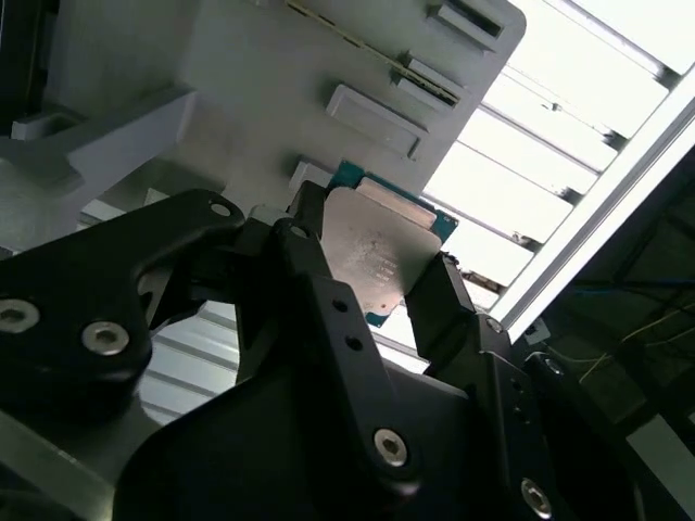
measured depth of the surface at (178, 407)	37.1 cm
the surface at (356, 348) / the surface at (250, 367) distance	3.0 cm
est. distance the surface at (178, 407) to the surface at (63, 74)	26.9 cm
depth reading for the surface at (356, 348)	7.9 cm
